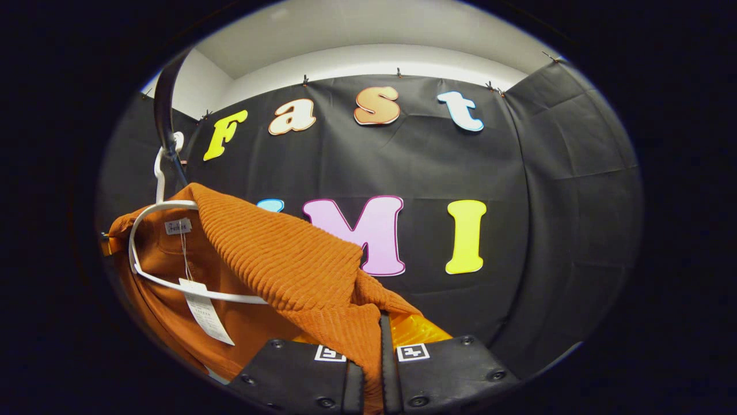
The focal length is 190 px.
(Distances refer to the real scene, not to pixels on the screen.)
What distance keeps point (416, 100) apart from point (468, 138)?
29.7cm

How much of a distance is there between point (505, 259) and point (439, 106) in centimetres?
77.7

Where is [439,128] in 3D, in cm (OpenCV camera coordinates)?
(28.1, -38.4, 63.9)

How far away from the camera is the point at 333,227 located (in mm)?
579

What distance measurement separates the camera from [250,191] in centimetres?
61.4

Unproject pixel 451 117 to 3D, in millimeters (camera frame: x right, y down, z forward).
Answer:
(354, -467, 648)

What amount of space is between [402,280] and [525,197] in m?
0.65

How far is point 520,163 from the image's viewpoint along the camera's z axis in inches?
23.96

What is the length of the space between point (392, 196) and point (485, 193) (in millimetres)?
354

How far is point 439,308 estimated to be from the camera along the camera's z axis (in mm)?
516

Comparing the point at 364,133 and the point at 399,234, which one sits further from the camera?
the point at 364,133

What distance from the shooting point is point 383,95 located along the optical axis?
0.67 meters

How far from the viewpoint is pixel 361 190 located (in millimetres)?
602

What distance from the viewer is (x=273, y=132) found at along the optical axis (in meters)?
0.65

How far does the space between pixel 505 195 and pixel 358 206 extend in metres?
0.57

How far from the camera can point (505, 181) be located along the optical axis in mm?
593

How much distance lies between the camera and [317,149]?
2.086 feet

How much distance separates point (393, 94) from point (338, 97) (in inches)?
9.89

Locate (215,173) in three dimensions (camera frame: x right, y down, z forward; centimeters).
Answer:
(-73.7, -20.8, 62.3)
